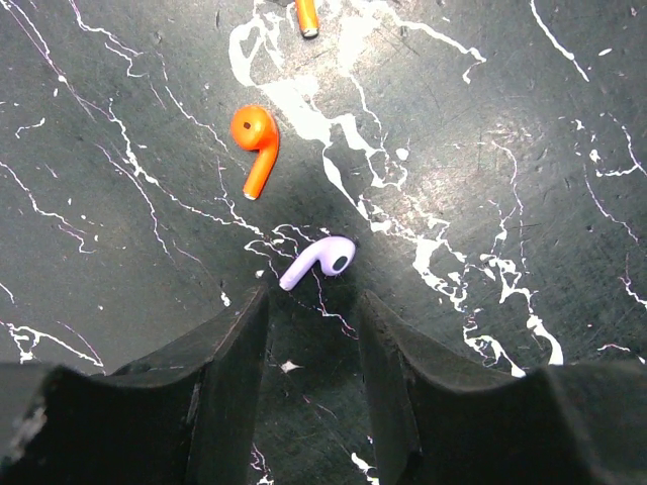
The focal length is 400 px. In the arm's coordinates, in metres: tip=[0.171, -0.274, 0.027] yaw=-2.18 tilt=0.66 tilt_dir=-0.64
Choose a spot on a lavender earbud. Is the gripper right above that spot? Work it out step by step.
Lavender earbud: at (334, 252)
Spot straight below the gripper: (311, 286)
Gap right in the image ≈ 0.009 m
Gap up in the image ≈ 0.017 m
Image right, in the arm's axes = (cos(yaw), sin(yaw)) = (cos(-2.18), sin(-2.18)) = (-0.572, -0.820)
Image up, in the arm's axes = (-sin(yaw), cos(yaw)) = (0.820, -0.572)
Move = gap right · image right + gap up · image up = 0.009 · (-0.572, -0.820) + 0.017 · (0.820, -0.572) = (0.009, -0.017) m
Goal = tip + move = (0.171, -0.274) + (0.009, -0.017) = (0.180, -0.291) m
Length of the move = √(0.009² + (-0.017)²) = 0.019 m
Lined up (within 0.02 m)? 0.019 < 0.02, so yes
